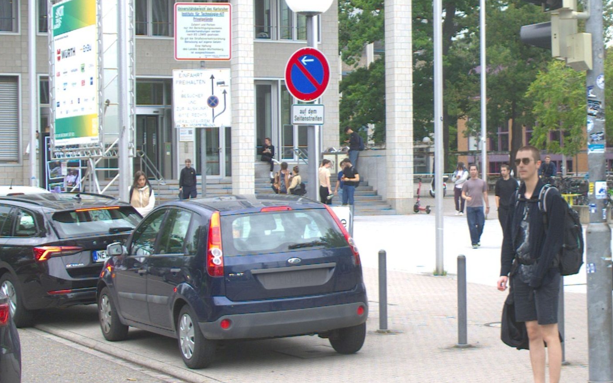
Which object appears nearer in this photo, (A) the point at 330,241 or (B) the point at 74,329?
(A) the point at 330,241

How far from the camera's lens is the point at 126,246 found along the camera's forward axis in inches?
584

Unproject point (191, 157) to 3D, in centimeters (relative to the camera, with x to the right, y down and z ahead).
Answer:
(-391, -115, 5143)

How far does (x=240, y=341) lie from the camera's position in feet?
43.3

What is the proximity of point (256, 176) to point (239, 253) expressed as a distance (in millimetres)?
33605

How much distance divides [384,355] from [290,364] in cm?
93

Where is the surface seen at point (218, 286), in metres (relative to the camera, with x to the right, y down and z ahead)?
(-0.75, 0.81, 12.93)

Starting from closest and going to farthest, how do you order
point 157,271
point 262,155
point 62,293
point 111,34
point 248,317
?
point 248,317
point 157,271
point 62,293
point 111,34
point 262,155

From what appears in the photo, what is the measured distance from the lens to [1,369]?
26.3 feet

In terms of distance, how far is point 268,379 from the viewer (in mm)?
12581

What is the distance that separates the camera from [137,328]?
15.3m

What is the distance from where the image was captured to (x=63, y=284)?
16578mm

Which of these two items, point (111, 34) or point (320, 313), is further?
point (111, 34)

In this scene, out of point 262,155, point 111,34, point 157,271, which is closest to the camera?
point 157,271

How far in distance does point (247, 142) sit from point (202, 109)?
16.8ft

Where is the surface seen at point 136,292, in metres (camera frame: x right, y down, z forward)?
(-1.65, 0.98, 14.70)

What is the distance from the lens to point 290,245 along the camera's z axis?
1294 cm

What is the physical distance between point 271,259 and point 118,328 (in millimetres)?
3284

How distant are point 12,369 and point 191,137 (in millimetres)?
43456

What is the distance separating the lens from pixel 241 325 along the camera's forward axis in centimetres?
1272

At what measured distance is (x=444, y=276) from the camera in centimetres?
2522

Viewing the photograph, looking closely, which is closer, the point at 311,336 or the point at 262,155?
the point at 311,336

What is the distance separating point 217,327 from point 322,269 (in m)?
1.03
